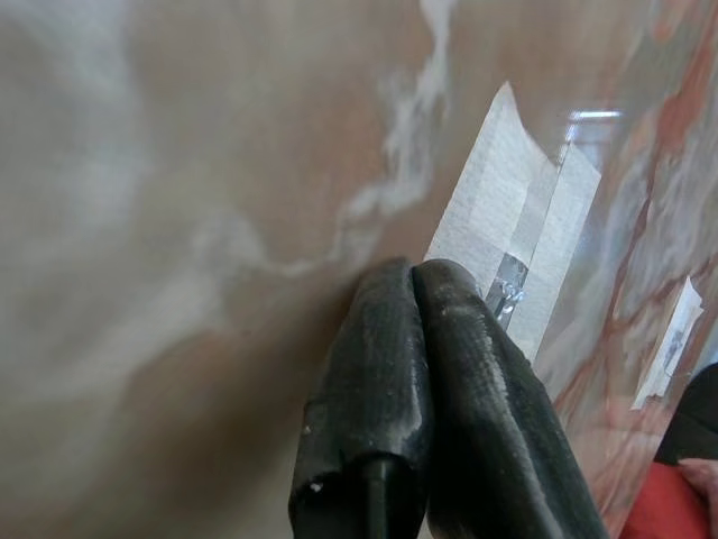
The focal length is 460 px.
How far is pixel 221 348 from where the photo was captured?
8.2 centimetres

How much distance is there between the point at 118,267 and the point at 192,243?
0.011 meters

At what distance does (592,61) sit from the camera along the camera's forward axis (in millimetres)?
146

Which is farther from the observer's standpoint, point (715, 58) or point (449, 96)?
point (715, 58)

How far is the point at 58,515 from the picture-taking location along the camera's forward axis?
0.070 m

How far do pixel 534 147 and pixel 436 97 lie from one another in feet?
0.166

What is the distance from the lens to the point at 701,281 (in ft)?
1.224

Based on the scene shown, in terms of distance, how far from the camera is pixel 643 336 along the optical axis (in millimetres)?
295

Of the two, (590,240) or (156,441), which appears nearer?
(156,441)

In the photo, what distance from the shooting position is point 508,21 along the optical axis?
0.111 metres

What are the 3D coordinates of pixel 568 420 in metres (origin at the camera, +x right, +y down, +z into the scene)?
(0.112, 0.083, 0.240)

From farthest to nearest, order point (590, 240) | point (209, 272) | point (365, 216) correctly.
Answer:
1. point (590, 240)
2. point (365, 216)
3. point (209, 272)

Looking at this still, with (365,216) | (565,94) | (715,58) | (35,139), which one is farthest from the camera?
(715,58)

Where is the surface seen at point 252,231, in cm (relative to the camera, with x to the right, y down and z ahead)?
(-1.9, -0.6, 8.0)

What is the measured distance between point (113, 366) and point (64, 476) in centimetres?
1.8

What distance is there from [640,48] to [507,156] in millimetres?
89

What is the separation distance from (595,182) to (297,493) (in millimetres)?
163

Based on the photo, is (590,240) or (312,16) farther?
(590,240)

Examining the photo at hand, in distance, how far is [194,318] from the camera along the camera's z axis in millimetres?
77

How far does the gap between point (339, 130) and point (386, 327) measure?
0.126 feet

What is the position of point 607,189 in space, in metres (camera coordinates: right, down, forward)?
(0.102, -0.031, 0.184)

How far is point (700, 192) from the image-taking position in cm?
28.7

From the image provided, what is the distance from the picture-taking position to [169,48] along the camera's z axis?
2.50 inches
